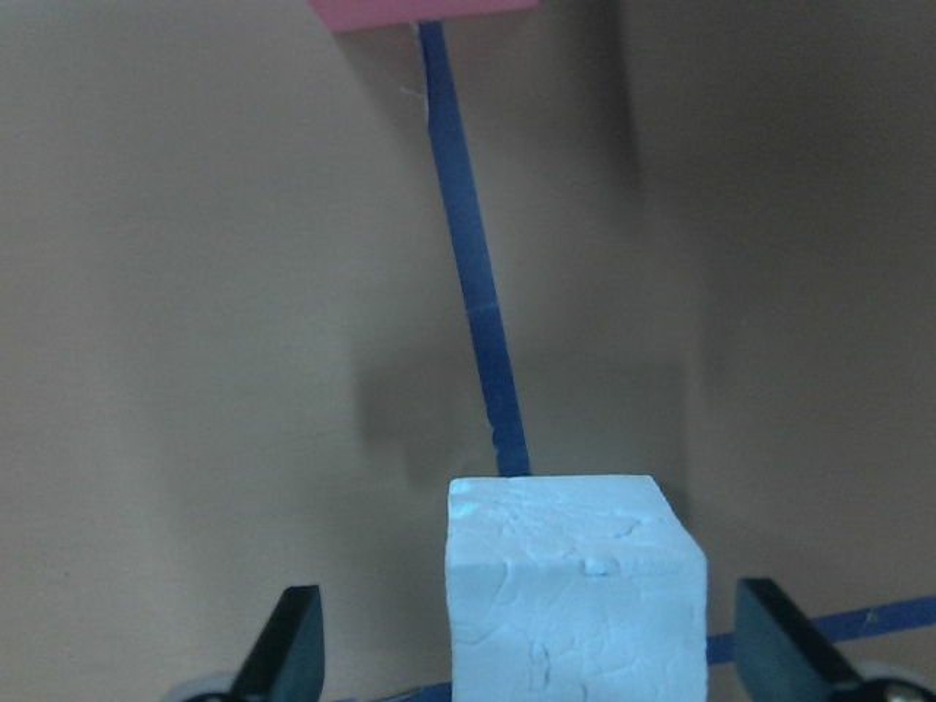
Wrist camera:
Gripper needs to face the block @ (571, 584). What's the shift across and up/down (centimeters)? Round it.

Shift it 1 centimeter to the right and 1 centimeter up.

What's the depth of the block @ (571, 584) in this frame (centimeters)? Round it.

It's about 15 centimeters away.

